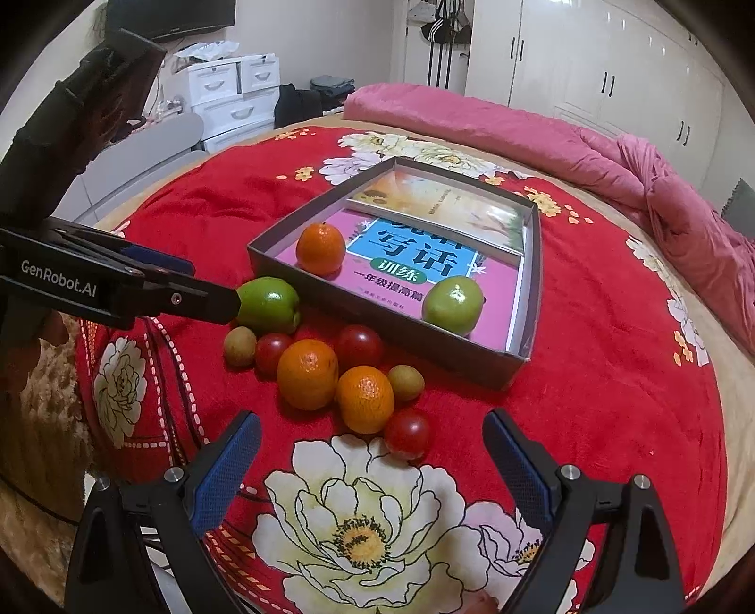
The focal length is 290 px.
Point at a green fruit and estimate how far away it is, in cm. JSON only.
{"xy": [452, 305], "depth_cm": 18.0}
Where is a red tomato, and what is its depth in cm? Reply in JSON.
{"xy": [407, 429], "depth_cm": 15.0}
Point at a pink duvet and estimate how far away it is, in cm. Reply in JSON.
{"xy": [554, 148], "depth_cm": 52.1}
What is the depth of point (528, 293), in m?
0.230
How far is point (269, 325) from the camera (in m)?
0.189
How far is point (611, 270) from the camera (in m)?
0.276
